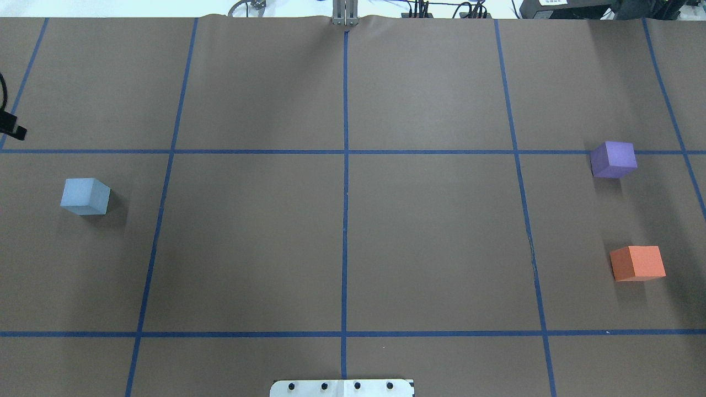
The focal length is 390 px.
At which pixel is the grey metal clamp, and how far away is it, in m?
(259, 5), 1.175 m
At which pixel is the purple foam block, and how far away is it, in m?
(609, 159), 0.836 m
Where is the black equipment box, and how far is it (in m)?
(529, 9), 1.142 m
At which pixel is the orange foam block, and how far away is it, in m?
(636, 263), 0.755 m
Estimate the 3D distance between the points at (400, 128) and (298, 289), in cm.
44.4
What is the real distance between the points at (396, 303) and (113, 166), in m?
0.71
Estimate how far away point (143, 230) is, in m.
0.83
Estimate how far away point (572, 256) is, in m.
0.82
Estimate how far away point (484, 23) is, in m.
1.04
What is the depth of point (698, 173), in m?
0.89
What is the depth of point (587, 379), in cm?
73.6
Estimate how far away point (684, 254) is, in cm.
82.5
